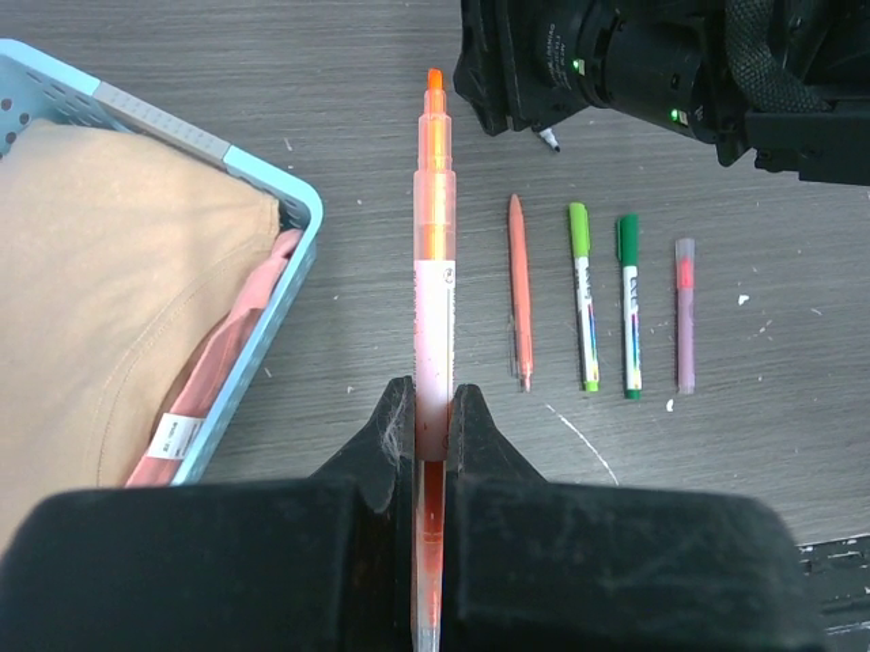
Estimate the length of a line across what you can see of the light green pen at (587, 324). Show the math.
Real size: about 14.1 cm
Edge pixels: (578, 202), (592, 392)
Size in the image = sqrt((592 - 578)^2 + (392 - 202)^2) = 191 px
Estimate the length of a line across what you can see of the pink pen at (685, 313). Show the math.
Real size: about 11.8 cm
Edge pixels: (685, 238), (685, 393)
Size in the image = 393 - 238 = 155 px
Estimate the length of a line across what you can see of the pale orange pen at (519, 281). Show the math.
Real size: about 14.4 cm
Edge pixels: (514, 194), (527, 389)
Size in the image = sqrt((527 - 514)^2 + (389 - 194)^2) = 195 px
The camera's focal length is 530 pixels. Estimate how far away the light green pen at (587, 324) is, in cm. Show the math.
Distance = focal length * real size / size in the image = 530 * 14.1 / 191 = 39.1 cm
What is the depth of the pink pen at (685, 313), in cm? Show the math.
Distance = focal length * real size / size in the image = 530 * 11.8 / 155 = 40.3 cm
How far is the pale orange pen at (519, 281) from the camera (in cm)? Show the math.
Distance = focal length * real size / size in the image = 530 * 14.4 / 195 = 39.1 cm
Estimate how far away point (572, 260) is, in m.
0.403
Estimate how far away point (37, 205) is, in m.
0.294
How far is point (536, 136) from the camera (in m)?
0.413
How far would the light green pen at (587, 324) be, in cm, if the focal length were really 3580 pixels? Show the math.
Distance = focal length * real size / size in the image = 3580 * 14.1 / 191 = 264.3 cm
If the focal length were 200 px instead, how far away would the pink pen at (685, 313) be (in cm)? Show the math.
Distance = focal length * real size / size in the image = 200 * 11.8 / 155 = 15.2 cm
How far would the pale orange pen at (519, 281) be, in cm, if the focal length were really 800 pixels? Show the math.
Distance = focal length * real size / size in the image = 800 * 14.4 / 195 = 59.1 cm
